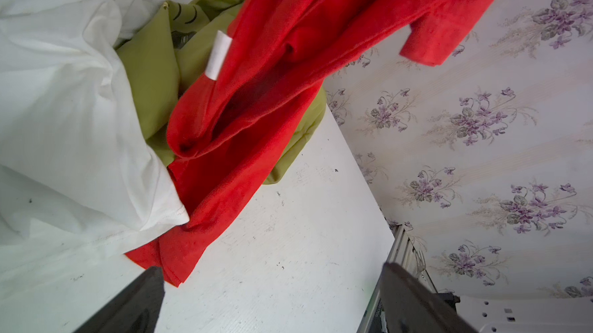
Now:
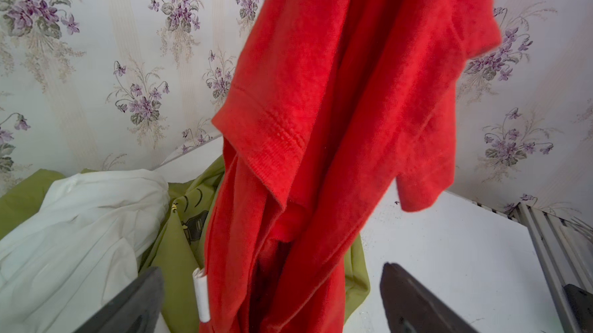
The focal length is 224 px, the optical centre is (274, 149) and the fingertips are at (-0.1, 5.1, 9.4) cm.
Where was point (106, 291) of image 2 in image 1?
[85, 32]
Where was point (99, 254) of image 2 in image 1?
out of view
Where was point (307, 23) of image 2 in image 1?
out of view
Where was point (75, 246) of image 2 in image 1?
out of view
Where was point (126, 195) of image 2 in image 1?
out of view
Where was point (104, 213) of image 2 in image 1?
out of view
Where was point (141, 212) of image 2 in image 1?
out of view
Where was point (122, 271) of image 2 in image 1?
[101, 28]
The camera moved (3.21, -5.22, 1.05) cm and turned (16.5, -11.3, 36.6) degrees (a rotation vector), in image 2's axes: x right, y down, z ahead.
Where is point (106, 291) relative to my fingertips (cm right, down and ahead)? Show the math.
Same point in image 1: (85, 32)
Lens distortion: small, but non-square pixels can throw off triangulation
Depth ~ 19.3 cm
Right of the camera ~ -14.5 cm
Down from the camera ~ 11.5 cm
Offset = (right, down, depth) - fingertips = (-14.5, 11.5, 19.3) - (-0.1, 5.1, 9.4) = (-14.4, 6.4, 9.9) cm
Between the fingers? no
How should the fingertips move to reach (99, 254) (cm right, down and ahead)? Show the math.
Same point in image 1: out of view, so can't triangulate
Depth ~ 21.3 cm
Right of the camera ~ -16.6 cm
Down from the camera ~ 9.4 cm
Offset = (right, down, depth) - fingertips = (-16.6, 9.4, 21.3) - (-0.1, 5.1, 9.4) = (-16.5, 4.3, 11.9) cm
Between the fingers? no
